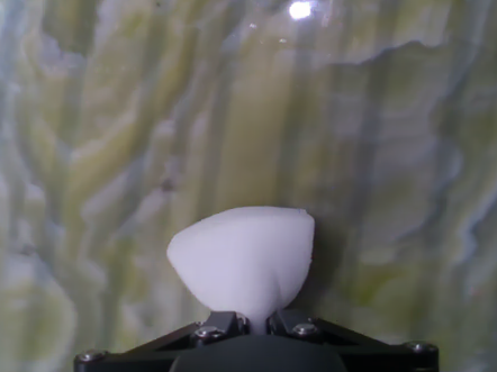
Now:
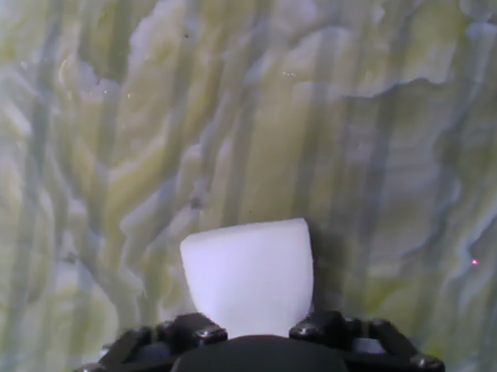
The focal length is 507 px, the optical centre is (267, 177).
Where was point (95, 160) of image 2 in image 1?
[56, 140]
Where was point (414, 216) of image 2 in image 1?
[411, 194]
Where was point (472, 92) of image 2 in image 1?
[469, 56]
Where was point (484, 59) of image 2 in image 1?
[479, 20]
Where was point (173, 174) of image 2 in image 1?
[143, 154]
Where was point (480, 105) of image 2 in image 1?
[478, 69]
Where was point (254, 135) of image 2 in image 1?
[231, 109]
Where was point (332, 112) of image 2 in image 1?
[316, 82]
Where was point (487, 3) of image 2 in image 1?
out of view
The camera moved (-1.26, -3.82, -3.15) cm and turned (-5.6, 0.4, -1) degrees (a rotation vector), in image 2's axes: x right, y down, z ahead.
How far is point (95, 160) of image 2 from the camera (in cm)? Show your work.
Match in image 1: (56, 140)
Lens distortion: small
Corrected for the turn = (56, 140) rotated by (5.6, -0.4, 1) degrees = (50, 86)
Parallax in y = 86 - 160 = -74 px
Pixels from centre = 86 - 177 = -91 px
Depth = (focal length * move down - pixels from centre * move ahead) / parallax = (507 * (-3.82) - (-91) * (-3.15)) / (-74) = (-1936.74 - 286.65) / (-74) = -2223.39 / (-74) = 30.0 cm
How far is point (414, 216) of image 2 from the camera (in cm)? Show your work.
Match in image 1: (411, 194)
Lens distortion: small
Corrected for the turn = (411, 194) rotated by (5.6, -0.4, 1) degrees = (407, 147)
Parallax in y = 147 - 216 = -69 px
Pixels from centre = 147 - 177 = -30 px
Depth = (focal length * move down - pixels from centre * move ahead) / parallax = (507 * (-3.82) - (-30) * (-3.15)) / (-69) = (-1936.74 - 94.5) / (-69) = -2031.24 / (-69) = 29.4 cm
